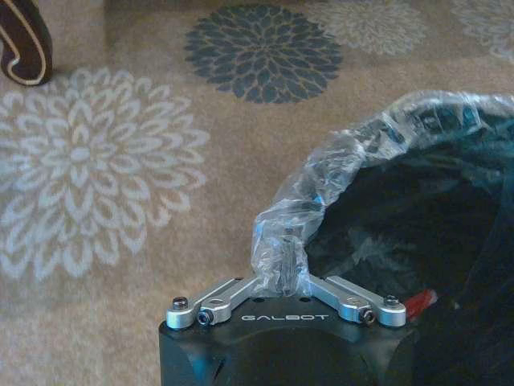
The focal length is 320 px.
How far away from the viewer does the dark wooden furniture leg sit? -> 586 mm.
